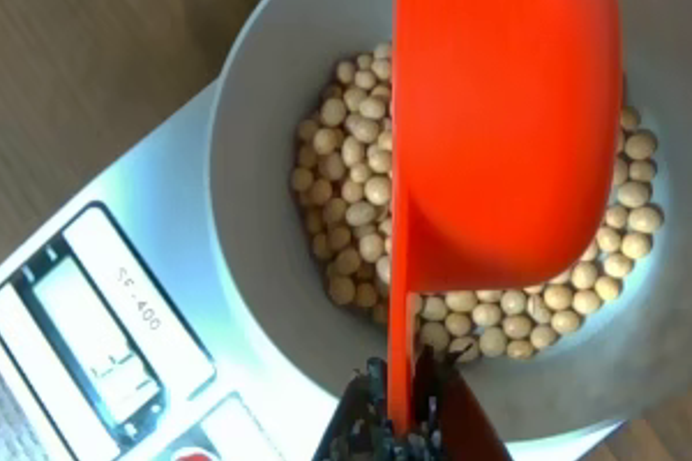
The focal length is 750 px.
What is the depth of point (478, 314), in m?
0.187
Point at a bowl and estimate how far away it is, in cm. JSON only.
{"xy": [619, 365], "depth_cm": 16.5}
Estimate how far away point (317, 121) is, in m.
0.194
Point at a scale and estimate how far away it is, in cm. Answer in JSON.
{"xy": [178, 416], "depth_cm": 22.1}
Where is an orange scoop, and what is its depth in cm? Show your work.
Pixel: (508, 35)
Opposite edges: (396, 156), (610, 159)
Apparent size = sqrt((610 - 396)**2 + (159 - 156)**2) = 214 px
Real size ~ 2.9 cm
Depth = focal length * real size / apparent size = 750 * 2.9 / 214 = 10.2 cm
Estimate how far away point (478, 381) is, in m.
0.179
